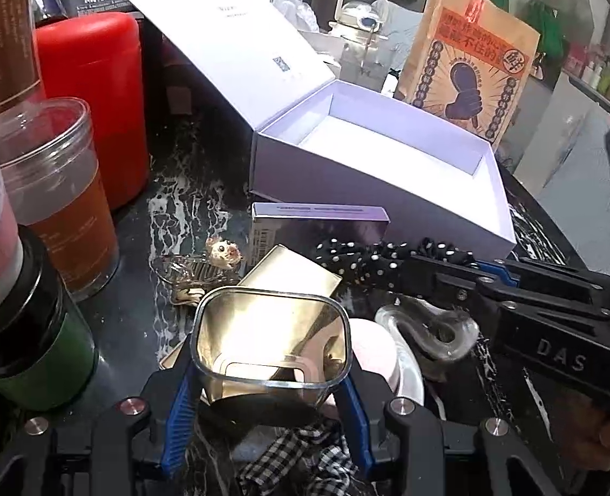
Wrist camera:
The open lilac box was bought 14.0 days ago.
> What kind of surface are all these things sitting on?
A black tabletop with white marble-like veining
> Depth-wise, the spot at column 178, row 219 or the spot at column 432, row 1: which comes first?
spot at column 178, row 219
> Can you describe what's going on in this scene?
A gripper with black and blue jaws is holding a shiny metallic container above a cluttered tabletop. Around it are hair accessories, small boxes, cups and jars. An open box and a printed paper bag stand toward the back.
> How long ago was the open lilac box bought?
14.0 days ago
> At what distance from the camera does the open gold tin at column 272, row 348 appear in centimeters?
11.8
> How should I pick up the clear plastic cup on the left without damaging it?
Grip it gently around the sides and keep it upright, since thin plastic can buckle if squeezed.
